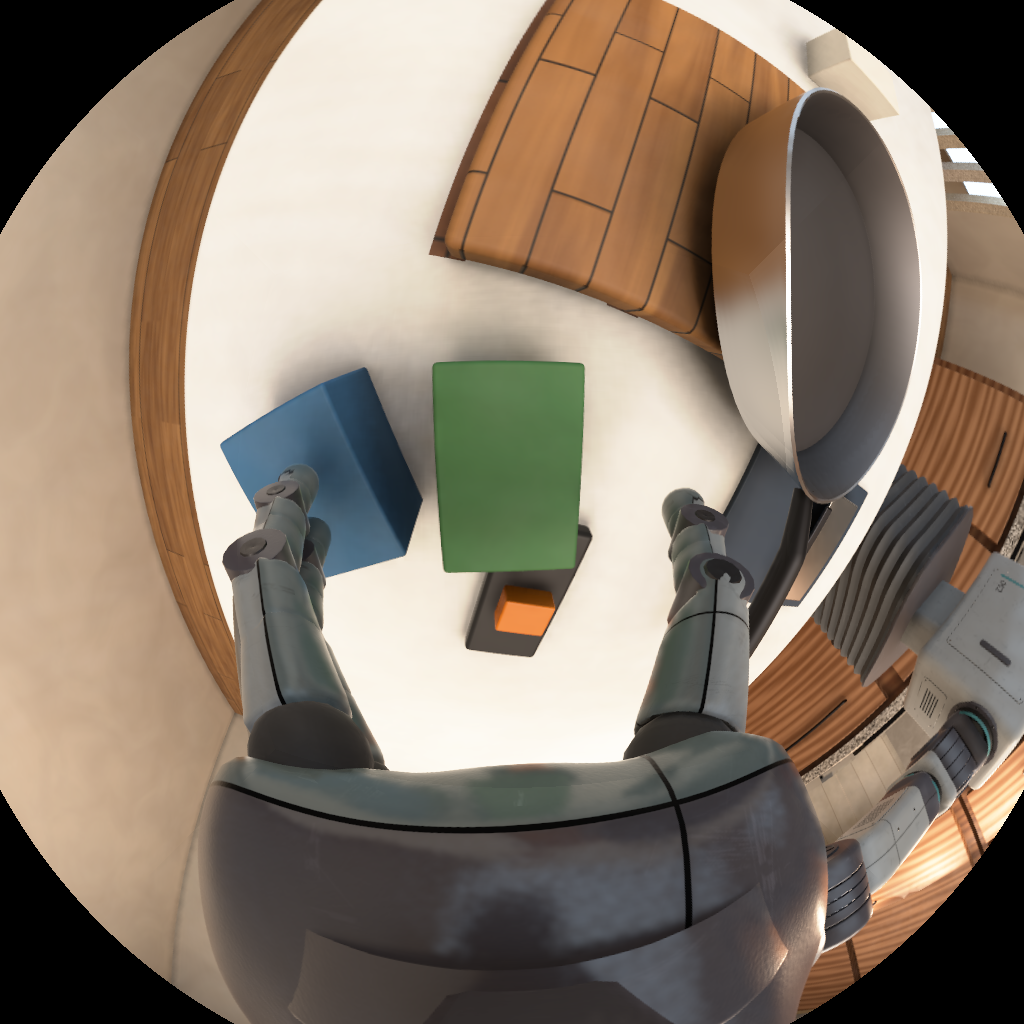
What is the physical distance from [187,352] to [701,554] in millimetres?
303

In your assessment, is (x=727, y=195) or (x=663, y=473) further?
(x=663, y=473)

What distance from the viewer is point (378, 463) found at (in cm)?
16.1

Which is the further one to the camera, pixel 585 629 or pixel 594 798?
pixel 585 629

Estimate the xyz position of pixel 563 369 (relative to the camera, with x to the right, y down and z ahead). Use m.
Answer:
(0.020, -0.055, 0.128)

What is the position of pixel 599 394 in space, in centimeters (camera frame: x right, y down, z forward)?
(5.1, -6.8, 19.2)

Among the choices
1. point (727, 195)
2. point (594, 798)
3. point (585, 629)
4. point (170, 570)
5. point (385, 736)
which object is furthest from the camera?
point (170, 570)

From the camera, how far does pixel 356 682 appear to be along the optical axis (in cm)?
31.3

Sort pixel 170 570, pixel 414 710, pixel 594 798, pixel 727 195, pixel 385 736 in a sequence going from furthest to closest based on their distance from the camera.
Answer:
1. pixel 170 570
2. pixel 385 736
3. pixel 414 710
4. pixel 727 195
5. pixel 594 798

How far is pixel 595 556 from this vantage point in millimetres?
249

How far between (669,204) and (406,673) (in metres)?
0.405

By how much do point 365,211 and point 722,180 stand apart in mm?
177

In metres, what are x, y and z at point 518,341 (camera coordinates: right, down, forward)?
(0.004, -0.092, 0.174)

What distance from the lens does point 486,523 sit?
146mm

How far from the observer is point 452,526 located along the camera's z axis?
146mm

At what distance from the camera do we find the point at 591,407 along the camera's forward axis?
0.640ft

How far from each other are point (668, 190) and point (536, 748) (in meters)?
0.582

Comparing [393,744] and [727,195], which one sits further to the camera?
[393,744]

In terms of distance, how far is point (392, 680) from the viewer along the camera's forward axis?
312mm

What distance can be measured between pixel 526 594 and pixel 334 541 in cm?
12.8

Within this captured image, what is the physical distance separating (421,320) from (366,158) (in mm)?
111

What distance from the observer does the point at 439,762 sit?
0.431 metres

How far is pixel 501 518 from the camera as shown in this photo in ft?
0.479
